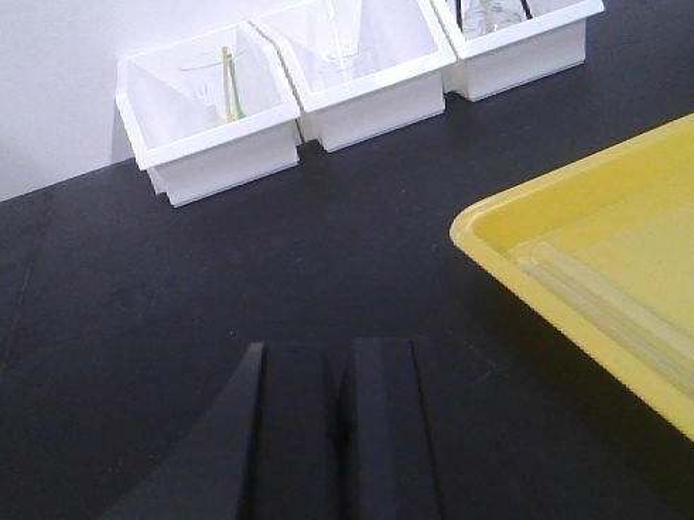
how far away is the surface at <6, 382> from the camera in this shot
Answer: 48.6 centimeters
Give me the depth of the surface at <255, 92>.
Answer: 71.8 centimeters
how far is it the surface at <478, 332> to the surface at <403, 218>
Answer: 16.2 centimeters
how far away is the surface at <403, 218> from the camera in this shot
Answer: 53.8 centimeters
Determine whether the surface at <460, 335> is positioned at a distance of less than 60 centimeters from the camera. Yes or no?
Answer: Yes
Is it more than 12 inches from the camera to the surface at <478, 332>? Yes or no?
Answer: Yes
